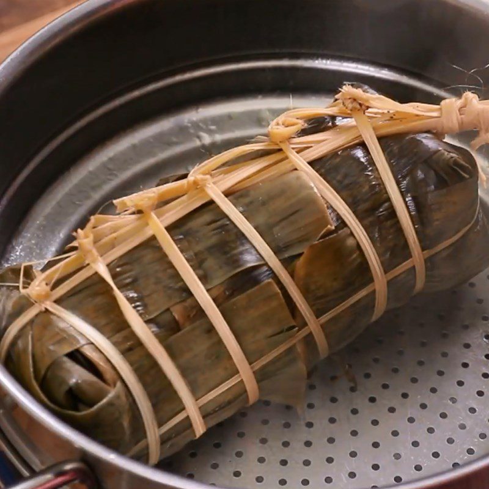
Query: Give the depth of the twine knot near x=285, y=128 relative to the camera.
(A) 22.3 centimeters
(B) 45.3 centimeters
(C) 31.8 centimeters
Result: B
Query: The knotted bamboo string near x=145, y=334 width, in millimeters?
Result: 5 millimeters
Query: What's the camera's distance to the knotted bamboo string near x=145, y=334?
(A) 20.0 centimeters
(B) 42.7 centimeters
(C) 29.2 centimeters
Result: B
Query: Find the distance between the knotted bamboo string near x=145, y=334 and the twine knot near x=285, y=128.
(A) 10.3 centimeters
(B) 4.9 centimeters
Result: A
